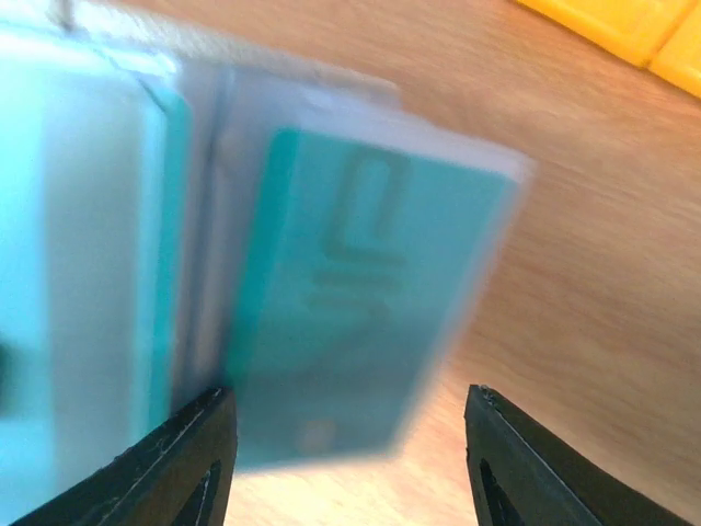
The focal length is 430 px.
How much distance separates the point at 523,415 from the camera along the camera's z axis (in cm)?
7.6

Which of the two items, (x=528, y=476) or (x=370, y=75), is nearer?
(x=528, y=476)

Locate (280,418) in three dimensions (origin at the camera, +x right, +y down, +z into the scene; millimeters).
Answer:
(-16, 37, 101)

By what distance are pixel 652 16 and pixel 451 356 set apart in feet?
0.66

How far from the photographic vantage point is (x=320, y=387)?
0.328 feet

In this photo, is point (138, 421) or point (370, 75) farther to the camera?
point (370, 75)

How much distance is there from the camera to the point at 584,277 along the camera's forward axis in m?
0.23

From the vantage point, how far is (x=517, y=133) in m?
0.26

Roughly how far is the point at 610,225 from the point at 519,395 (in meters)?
0.10

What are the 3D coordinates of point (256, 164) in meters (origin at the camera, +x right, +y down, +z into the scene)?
(-0.014, -0.015, 0.068)

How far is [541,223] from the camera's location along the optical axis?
24.3cm

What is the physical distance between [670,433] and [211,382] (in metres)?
0.22

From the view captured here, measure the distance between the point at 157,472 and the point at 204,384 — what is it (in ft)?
0.08

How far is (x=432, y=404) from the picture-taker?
23.0cm

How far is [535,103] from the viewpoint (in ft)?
0.86

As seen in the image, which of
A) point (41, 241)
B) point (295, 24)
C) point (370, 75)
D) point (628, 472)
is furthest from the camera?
point (295, 24)

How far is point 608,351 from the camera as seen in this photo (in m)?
0.22
